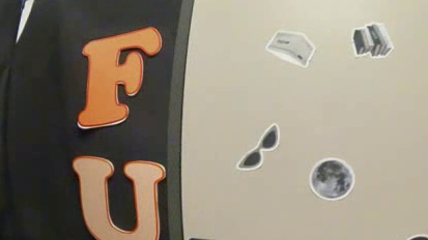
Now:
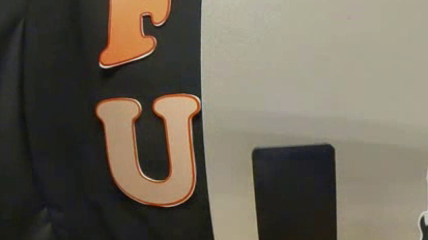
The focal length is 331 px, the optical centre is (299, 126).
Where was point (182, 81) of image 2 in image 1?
[151, 149]
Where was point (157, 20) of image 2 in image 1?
[130, 89]
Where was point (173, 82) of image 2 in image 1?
[143, 149]
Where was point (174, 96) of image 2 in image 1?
[143, 163]
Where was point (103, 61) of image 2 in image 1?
[81, 121]
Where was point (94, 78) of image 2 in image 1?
[73, 133]
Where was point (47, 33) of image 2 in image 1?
[31, 84]
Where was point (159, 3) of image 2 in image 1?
[132, 73]
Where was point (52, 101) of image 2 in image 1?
[34, 149]
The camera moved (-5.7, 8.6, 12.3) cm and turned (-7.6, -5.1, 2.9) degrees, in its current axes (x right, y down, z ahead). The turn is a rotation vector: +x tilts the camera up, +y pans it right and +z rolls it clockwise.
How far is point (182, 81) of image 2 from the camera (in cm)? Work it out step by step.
In image 1: (151, 149)
Lens distortion: too large to triangulate
Estimated depth ≈ 68.3 cm
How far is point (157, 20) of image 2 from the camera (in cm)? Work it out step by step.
In image 1: (130, 89)
Lens distortion: too large to triangulate
Estimated depth ≈ 69.5 cm
